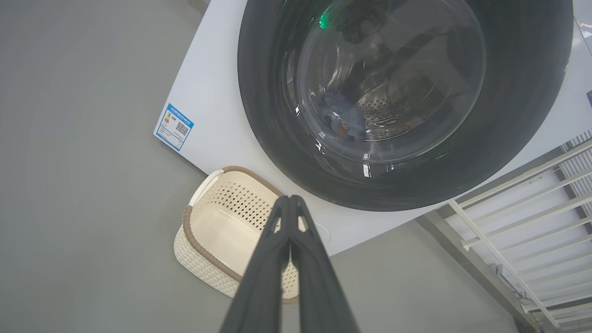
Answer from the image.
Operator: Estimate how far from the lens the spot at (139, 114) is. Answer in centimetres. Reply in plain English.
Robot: Estimated at 57cm.
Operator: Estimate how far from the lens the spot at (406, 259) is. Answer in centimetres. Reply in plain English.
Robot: Estimated at 102cm.
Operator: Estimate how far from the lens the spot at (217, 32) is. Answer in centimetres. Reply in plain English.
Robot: Estimated at 38cm.
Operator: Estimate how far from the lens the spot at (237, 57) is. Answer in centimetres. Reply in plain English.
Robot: Estimated at 37cm.
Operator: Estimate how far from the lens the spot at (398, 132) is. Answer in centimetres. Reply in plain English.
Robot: Estimated at 44cm.
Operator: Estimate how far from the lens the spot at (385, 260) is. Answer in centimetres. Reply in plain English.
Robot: Estimated at 91cm.
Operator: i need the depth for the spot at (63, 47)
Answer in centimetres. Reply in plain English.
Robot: 51cm.
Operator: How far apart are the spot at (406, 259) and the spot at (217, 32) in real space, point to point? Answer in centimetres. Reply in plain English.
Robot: Best guess: 113cm.
